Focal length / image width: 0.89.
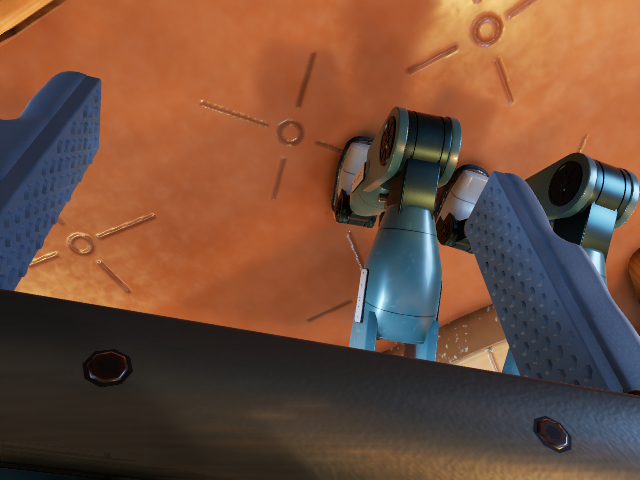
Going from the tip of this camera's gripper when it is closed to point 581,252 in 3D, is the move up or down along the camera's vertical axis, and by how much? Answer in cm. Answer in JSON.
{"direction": "down", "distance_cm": 2.4}

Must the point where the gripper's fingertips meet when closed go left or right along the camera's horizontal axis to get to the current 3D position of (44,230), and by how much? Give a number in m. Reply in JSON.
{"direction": "left", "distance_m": 0.050}

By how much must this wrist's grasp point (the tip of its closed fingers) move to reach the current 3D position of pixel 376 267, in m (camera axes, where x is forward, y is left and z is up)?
(0.642, -0.084, -0.059)

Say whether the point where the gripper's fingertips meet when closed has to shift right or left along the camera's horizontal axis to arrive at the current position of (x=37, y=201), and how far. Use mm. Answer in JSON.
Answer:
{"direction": "left", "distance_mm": 48}

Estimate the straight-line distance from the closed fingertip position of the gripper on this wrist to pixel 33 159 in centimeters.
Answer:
6.7

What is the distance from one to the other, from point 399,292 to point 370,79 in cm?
58.4

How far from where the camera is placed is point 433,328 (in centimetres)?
79.3

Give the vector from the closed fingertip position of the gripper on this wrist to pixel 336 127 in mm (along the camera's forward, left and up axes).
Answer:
(1092, -41, 224)

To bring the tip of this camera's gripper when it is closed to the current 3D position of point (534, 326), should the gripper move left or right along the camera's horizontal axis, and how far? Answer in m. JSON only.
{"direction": "right", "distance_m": 0.050}

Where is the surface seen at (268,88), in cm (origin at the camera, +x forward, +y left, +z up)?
(119.3, 10.7, 31.6)

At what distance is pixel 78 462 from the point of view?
1.96 inches

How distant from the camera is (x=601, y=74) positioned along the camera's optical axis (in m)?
1.21

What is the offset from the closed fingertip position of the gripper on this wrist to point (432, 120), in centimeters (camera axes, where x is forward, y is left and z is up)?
(66.5, -16.6, 14.9)

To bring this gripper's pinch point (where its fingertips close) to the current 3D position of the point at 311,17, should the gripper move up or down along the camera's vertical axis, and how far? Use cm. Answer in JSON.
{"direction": "up", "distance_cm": 41.6}

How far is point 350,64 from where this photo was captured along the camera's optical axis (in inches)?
46.26

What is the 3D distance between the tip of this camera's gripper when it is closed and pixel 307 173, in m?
1.15

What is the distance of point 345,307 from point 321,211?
0.29m

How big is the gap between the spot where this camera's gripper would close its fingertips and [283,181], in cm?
116.1

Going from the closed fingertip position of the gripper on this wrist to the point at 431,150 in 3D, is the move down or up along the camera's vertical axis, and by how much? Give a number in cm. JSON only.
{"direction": "up", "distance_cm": 10.5}

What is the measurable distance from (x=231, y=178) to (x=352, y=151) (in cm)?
28.3
